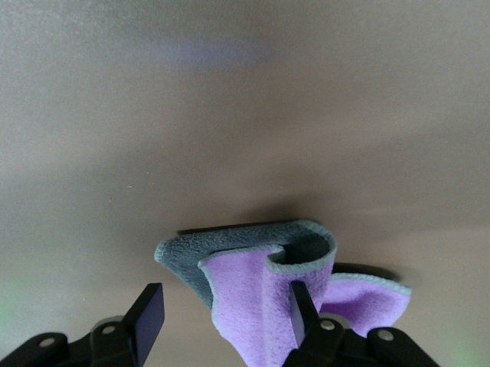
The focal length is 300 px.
1. Could you estimate how far the towel near (240,269) is from the fingertips of the gripper? Round it. Don't use digits.
two centimetres
